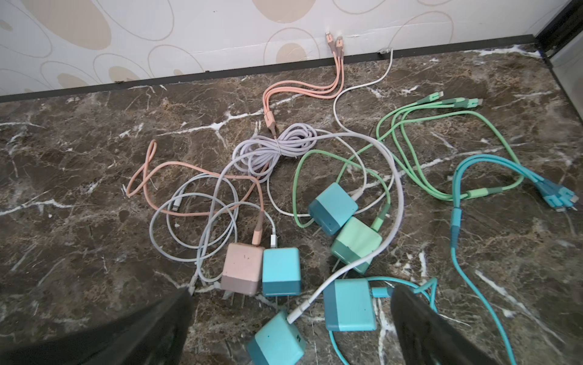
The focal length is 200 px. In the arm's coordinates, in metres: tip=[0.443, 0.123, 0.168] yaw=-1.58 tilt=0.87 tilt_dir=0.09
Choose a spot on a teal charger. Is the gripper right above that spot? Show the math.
Teal charger: at (332, 207)
Going straight down, the gripper lands at: (305, 281)
Gap right in the picture ~ 0.035 m
Gap up in the picture ~ 0.073 m
Picture right, in the arm's axes = (cos(yaw), sin(yaw)) = (cos(-1.58), sin(-1.58)) = (-0.009, -1.000)
Picture up, in the arm's axes = (-sin(yaw), cos(yaw)) = (1.000, -0.009)
Move = gap right * picture right + gap up * picture up = 0.035 * (-0.009, -1.000) + 0.073 * (1.000, -0.009) = (0.073, -0.036) m
Goal = tip + move = (0.443, 0.123) + (0.073, -0.036) = (0.516, 0.087) m
Distance to move = sqrt(0.073**2 + (-0.036)**2) = 0.081 m
Lined up (within 0.02 m)? 0.081 >= 0.02, so no
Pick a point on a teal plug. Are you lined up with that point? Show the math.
Teal plug: at (282, 276)
Going straight down, the gripper lands at: (305, 281)
Gap right in the picture ~ -0.023 m
Gap up in the picture ~ 0.006 m
Picture right, in the arm's axes = (cos(yaw), sin(yaw)) = (cos(-1.58), sin(-1.58)) = (-0.009, -1.000)
Picture up, in the arm's axes = (-sin(yaw), cos(yaw)) = (1.000, -0.009)
Move = gap right * picture right + gap up * picture up = -0.023 * (-0.009, -1.000) + 0.006 * (1.000, -0.009) = (0.006, 0.023) m
Goal = tip + move = (0.443, 0.123) + (0.006, 0.023) = (0.449, 0.146) m
Distance to move = sqrt(0.006**2 + 0.023**2) = 0.024 m
Lined up (within 0.02 m)? 0.024 >= 0.02, so no
